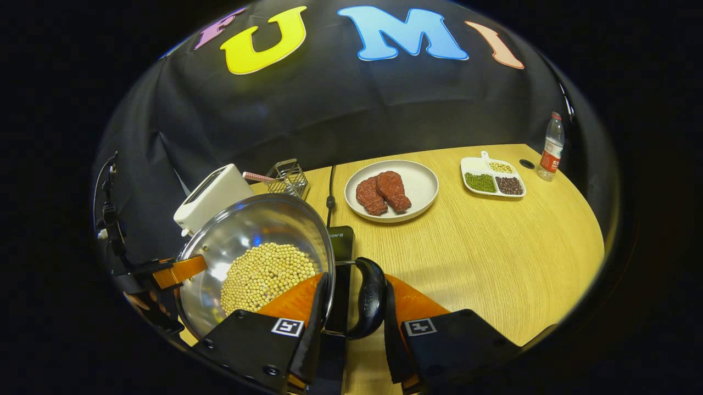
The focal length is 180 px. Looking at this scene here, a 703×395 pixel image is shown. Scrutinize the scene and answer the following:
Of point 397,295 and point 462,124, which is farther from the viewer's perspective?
point 462,124

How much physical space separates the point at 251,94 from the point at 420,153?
60.1 centimetres

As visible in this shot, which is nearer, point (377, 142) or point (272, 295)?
point (272, 295)

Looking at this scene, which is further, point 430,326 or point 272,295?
point 272,295

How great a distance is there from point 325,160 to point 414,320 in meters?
0.580

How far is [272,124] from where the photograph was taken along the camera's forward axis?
488 mm

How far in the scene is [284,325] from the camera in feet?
0.200

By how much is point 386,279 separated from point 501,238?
0.256 meters

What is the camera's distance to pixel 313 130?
0.507m

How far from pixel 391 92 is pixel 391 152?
0.221m

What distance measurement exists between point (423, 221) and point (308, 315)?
0.946 feet

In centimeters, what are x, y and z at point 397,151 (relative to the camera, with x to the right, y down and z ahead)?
(14.6, -18.4, 53.9)

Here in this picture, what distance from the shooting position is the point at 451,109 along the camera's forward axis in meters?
0.415

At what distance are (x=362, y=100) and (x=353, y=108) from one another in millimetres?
41

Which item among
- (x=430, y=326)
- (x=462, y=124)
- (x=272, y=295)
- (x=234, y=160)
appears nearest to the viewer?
(x=430, y=326)

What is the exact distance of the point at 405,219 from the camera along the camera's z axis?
310mm

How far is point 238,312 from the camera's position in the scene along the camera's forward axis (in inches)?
2.42

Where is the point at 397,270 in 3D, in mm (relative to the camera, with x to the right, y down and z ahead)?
(71, 123, 254)

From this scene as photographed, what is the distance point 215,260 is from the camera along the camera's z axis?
0.669 feet

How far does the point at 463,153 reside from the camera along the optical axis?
45.3cm

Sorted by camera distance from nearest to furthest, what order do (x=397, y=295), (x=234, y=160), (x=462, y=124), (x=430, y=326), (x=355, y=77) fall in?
1. (x=430, y=326)
2. (x=397, y=295)
3. (x=355, y=77)
4. (x=462, y=124)
5. (x=234, y=160)

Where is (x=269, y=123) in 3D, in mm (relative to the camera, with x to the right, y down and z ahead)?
(-277, -293, 485)

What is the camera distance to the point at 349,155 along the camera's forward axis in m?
0.565
